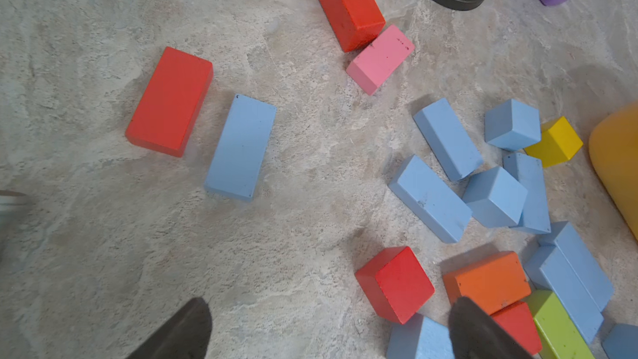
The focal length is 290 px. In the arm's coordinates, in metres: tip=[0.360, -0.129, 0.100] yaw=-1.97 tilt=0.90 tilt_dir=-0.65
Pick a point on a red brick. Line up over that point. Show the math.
Red brick: pixel (171, 102)
Spot straight below the gripper: (287, 290)
Gap right in the picture ≈ -0.077 m
Gap up in the picture ≈ 0.095 m
Picture right, in the arm's axes = (cos(yaw), sin(yaw)) = (cos(-1.97), sin(-1.97)) = (-0.389, -0.921)
Picture up, in the arm's axes = (-sin(yaw), cos(yaw)) = (0.921, -0.389)
Move = gap right × picture right + gap up × picture up = -0.077 × (-0.389, -0.921) + 0.095 × (0.921, -0.389) = (0.117, 0.034) m
Goal = tip + move = (0.360, -0.129) + (0.117, 0.034) = (0.477, -0.095) m
Distance to move = √(0.117² + 0.034²) = 0.122 m
Lined up to begin with (within 0.02 m)? 0.122 ≥ 0.02, so no
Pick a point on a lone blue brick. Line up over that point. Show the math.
Lone blue brick: pixel (240, 147)
Spot straight below the gripper: (287, 290)
Gap right in the picture ≈ -0.036 m
Gap up in the picture ≈ 0.074 m
Picture right, in the arm's axes = (cos(yaw), sin(yaw)) = (cos(-1.97), sin(-1.97)) = (-0.389, -0.921)
Picture up, in the arm's axes = (-sin(yaw), cos(yaw)) = (0.921, -0.389)
Move = gap right × picture right + gap up × picture up = -0.036 × (-0.389, -0.921) + 0.074 × (0.921, -0.389) = (0.082, 0.004) m
Goal = tip + move = (0.360, -0.129) + (0.082, 0.004) = (0.442, -0.125) m
Distance to move = √(0.082² + 0.004²) = 0.082 m
Lined up to begin with (within 0.02 m)? 0.082 ≥ 0.02, so no
